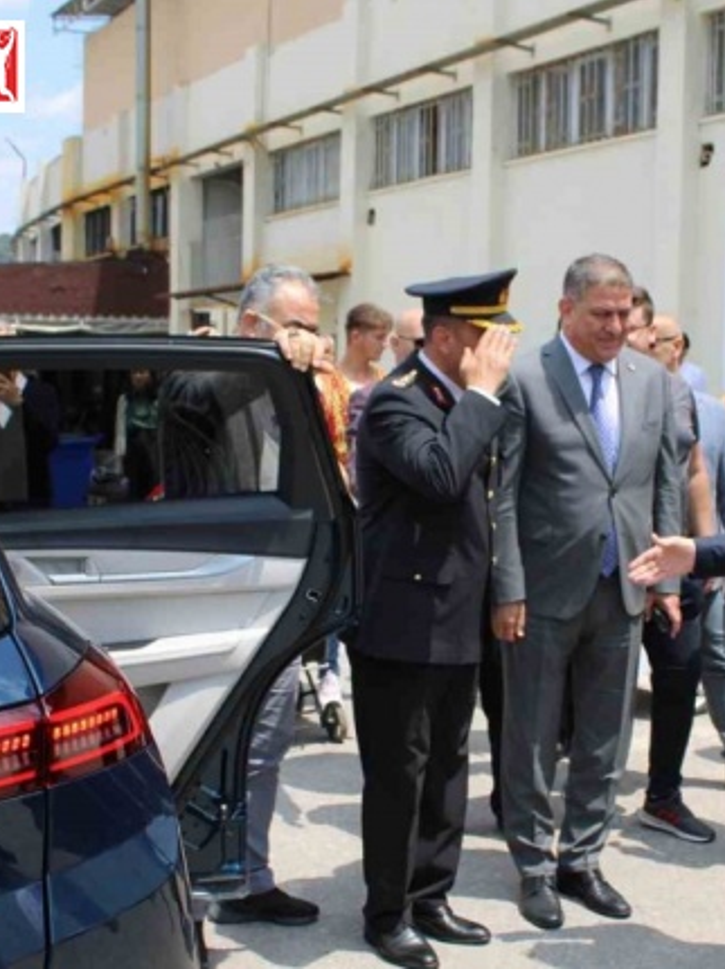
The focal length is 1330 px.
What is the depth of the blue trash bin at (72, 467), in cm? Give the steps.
Edge pixels: (74, 434), (68, 508)
True size ≈ 20.4 cm
Apparent size = √((74 - 68)² + (508 - 434)²) = 74 px
Depth = focal length × true size / apparent size = 1330 × 20.4 / 74 = 366.6 cm
